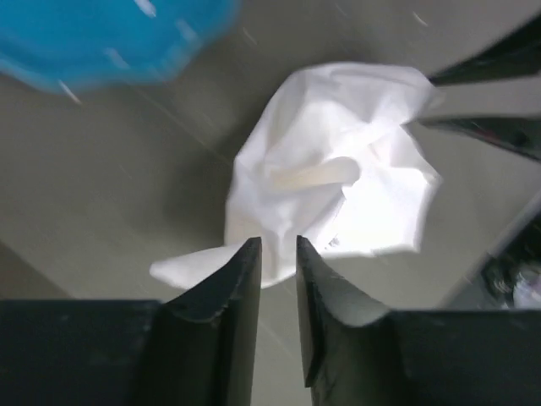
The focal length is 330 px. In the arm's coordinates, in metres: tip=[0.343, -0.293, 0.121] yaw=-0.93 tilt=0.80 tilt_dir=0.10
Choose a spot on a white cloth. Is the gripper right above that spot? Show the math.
White cloth: at (331, 171)
Spot straight below the gripper: (212, 205)
Offset right in the picture ≈ 0.055 m
Offset up in the picture ≈ 0.028 m
Picture right, in the arm's axes = (cos(yaw), sin(yaw)) = (cos(-0.93), sin(-0.93)) = (0.598, -0.802)
Picture up, in the arm's axes = (-sin(yaw), cos(yaw)) = (0.802, 0.598)
Move = offset right × picture right + offset up × picture up = 0.055 × (0.598, -0.802) + 0.028 × (0.802, 0.598) = (0.055, -0.027) m
New position = tip + move = (0.343, -0.293) + (0.055, -0.027) = (0.398, -0.320) m
Length of the move = √(0.055² + (-0.027)²) = 0.061 m
Lined up (within 0.02 m)? 0.061 ≥ 0.02, so no
